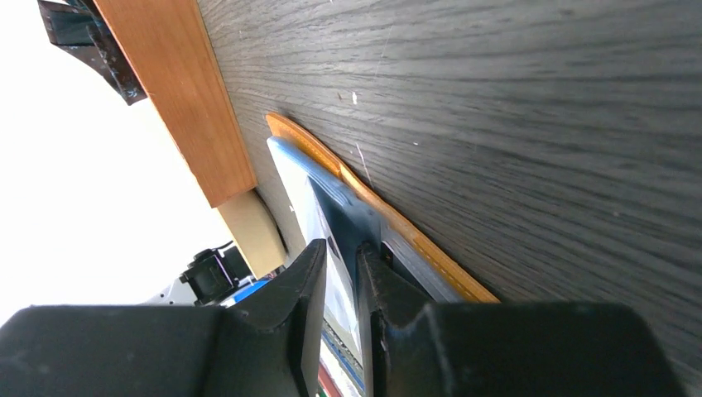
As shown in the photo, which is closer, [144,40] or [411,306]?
[411,306]

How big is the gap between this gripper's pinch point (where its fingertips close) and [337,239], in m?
0.003

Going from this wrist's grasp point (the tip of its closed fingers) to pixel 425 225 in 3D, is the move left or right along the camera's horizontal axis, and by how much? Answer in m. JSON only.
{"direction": "right", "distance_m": 0.026}

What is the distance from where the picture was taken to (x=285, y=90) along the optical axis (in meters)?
0.15

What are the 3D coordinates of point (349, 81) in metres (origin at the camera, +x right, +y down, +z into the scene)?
(0.001, -0.034, 0.101)

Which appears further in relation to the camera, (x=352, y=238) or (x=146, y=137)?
(x=146, y=137)

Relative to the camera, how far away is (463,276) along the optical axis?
0.10 meters

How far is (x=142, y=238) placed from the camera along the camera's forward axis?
0.86 m

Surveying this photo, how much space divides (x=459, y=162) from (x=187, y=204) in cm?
90.9

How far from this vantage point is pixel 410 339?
4.4cm

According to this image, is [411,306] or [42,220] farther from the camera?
[42,220]

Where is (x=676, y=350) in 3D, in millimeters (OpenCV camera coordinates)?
(51, 23, 55)

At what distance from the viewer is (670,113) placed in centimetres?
4.1

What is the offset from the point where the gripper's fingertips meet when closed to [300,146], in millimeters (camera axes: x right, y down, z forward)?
(-17, -43, 8)

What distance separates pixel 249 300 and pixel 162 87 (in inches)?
7.77

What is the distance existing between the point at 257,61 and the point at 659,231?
0.16 metres

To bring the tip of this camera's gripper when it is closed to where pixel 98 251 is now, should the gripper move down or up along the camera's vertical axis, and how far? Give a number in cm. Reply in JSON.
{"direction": "down", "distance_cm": 9.5}

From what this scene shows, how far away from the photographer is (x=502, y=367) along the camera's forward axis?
3.0 cm

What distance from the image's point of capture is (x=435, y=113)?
7.7 centimetres

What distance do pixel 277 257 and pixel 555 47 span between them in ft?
1.21

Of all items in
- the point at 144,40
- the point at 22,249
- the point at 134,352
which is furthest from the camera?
the point at 22,249

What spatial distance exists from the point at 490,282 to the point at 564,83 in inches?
2.16

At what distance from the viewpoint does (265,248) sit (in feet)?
1.22

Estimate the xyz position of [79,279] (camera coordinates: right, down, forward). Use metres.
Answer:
(-0.615, 0.177, 0.814)

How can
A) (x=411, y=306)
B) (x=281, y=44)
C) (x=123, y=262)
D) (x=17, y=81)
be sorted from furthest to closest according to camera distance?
(x=123, y=262) > (x=17, y=81) > (x=281, y=44) > (x=411, y=306)

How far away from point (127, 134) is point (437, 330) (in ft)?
2.92

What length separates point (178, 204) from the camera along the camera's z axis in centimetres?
87.2
